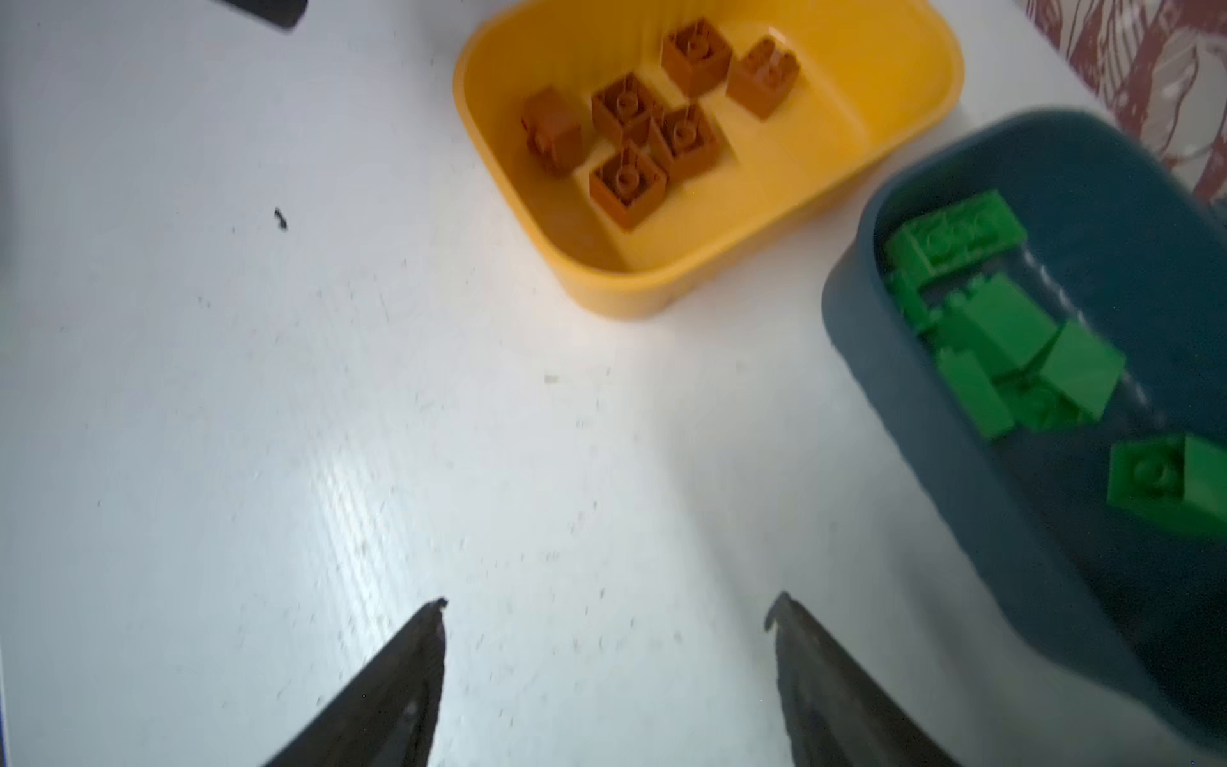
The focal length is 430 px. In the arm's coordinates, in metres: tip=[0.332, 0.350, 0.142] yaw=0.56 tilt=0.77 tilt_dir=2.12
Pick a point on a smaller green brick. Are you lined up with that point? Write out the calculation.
Smaller green brick: pixel (960, 369)
Going straight down, the gripper lands at: (603, 563)
Gap right in the picture ≈ 0.173 m
Gap up in the picture ≈ 0.085 m
Picture right, in the arm's axes = (cos(yaw), sin(yaw)) = (cos(0.56), sin(0.56)) = (0.847, 0.531)
Picture up, in the arm's axes = (-sin(yaw), cos(yaw)) = (-0.531, 0.847)
Move = gap right × picture right + gap up × picture up = 0.173 × (0.847, 0.531) + 0.085 × (-0.531, 0.847) = (0.101, 0.164) m
Goal = tip + move = (0.332, 0.350) + (0.101, 0.164) = (0.433, 0.514) m
Distance to move = √(0.101² + 0.164²) = 0.193 m
Lined up (within 0.02 m)? 0.193 ≥ 0.02, so no
